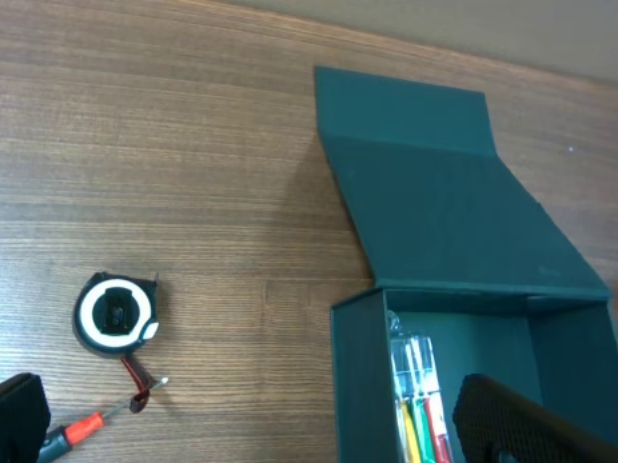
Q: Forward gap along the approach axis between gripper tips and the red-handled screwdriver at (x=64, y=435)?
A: 12.2 centimetres
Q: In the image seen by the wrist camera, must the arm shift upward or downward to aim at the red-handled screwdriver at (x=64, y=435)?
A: Down
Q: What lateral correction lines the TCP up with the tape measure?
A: Left by 9.1 centimetres
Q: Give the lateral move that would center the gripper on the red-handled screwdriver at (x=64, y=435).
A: Left by 12.1 centimetres
